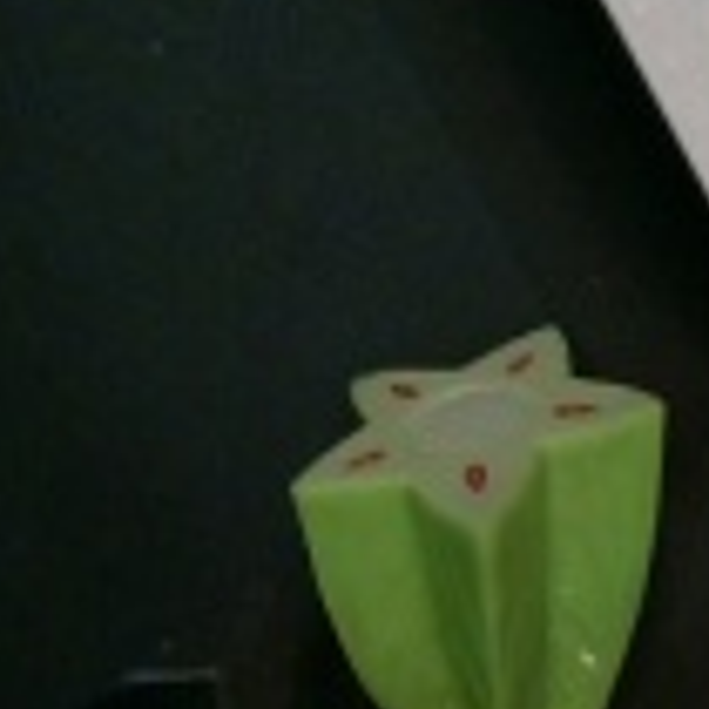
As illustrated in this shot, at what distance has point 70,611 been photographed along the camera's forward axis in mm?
160

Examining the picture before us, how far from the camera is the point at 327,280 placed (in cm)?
15.5

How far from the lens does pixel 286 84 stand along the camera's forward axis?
0.510ft

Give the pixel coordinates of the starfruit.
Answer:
(489,557)

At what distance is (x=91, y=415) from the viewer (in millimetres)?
159

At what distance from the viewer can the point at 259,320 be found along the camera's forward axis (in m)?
0.156

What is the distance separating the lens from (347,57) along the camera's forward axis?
0.507 ft

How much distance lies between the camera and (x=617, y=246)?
0.495ft

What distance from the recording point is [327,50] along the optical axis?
15.5 centimetres
